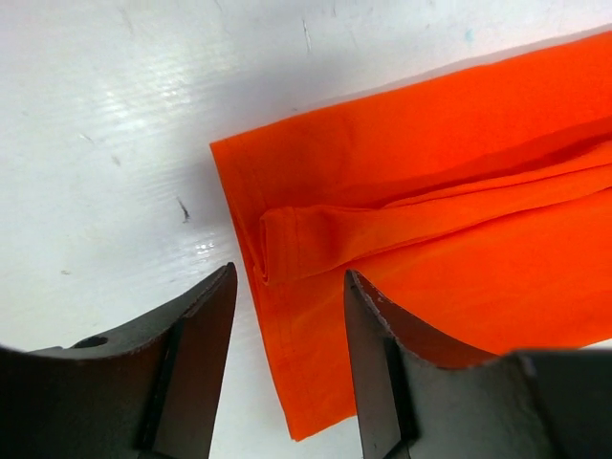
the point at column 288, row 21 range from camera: 0.18 metres
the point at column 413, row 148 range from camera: 0.20 metres
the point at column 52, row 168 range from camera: 0.18 metres
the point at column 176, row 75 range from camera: 0.18 metres
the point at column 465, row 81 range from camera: 0.20 metres
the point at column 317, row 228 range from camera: 0.19 metres
